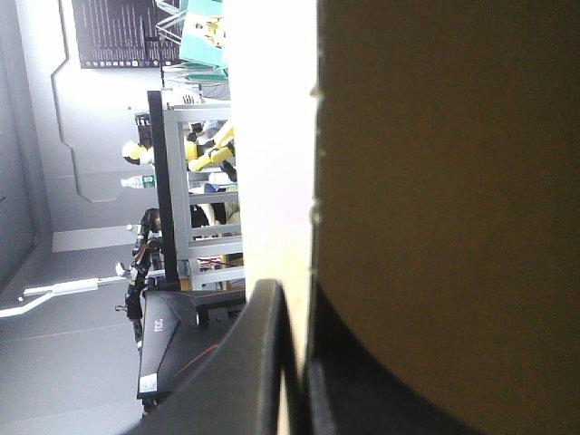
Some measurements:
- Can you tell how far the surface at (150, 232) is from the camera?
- 2.37 metres.
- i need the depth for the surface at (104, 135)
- 5.51 metres.
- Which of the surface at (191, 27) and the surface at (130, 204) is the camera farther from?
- The surface at (130, 204).
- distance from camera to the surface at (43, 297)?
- 2.06 metres.
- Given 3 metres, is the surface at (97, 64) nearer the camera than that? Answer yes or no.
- No.
